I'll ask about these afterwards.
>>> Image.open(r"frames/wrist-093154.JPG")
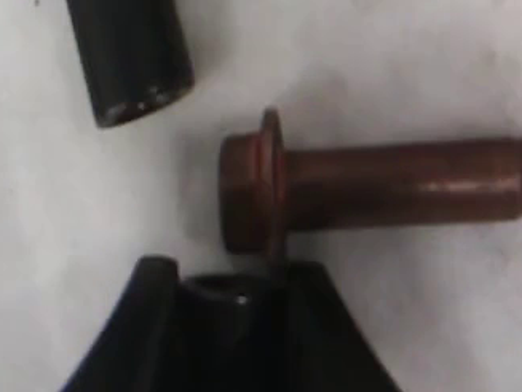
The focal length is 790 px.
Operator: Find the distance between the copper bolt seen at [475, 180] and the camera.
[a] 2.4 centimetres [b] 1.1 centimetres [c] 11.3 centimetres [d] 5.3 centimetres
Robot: c
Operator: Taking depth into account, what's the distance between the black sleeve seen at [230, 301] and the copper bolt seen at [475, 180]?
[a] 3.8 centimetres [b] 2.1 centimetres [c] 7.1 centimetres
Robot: a
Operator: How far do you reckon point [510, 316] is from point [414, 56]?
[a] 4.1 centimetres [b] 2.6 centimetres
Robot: a
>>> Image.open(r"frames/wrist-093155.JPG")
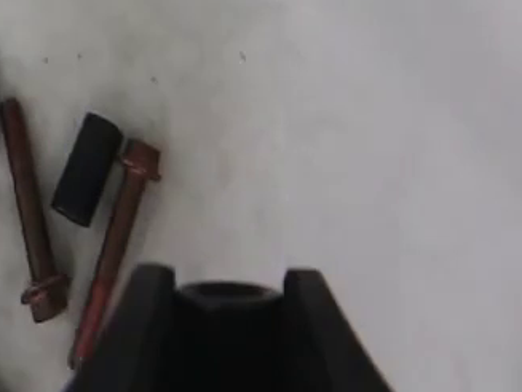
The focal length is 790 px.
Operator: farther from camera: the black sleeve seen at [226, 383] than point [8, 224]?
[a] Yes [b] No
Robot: b
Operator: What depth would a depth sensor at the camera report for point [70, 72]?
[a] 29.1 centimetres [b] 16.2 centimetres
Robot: a
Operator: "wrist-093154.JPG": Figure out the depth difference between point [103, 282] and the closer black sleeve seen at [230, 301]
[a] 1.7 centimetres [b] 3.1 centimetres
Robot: b
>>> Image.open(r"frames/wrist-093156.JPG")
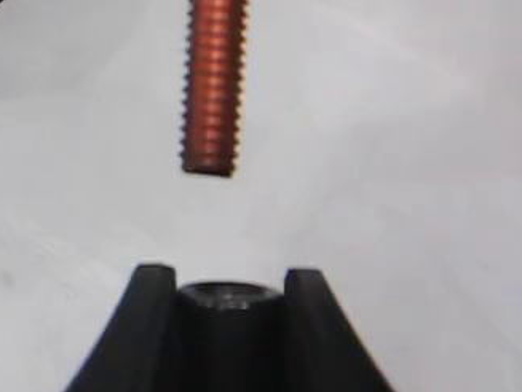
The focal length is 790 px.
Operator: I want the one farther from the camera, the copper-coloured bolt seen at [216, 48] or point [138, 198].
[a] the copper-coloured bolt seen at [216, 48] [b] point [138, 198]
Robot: b
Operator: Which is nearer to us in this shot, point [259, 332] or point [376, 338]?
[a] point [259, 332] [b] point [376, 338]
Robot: a
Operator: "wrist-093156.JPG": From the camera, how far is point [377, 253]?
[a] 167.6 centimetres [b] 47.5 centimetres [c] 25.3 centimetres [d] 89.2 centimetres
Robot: b
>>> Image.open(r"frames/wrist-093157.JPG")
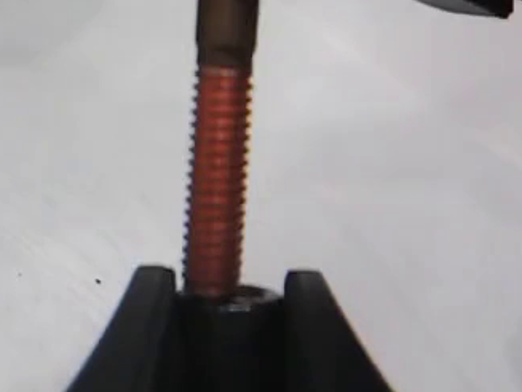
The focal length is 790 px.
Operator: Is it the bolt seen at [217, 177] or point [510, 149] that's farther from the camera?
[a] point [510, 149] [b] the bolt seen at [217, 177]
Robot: a
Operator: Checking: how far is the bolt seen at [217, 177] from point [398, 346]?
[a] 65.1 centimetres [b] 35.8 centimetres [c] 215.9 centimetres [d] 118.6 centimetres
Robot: b
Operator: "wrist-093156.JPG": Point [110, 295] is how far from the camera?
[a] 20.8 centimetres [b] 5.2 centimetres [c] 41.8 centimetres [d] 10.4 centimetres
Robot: c
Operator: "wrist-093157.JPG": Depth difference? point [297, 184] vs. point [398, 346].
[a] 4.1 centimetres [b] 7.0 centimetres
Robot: b
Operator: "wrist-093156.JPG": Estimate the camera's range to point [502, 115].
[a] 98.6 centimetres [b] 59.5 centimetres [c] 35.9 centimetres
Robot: b
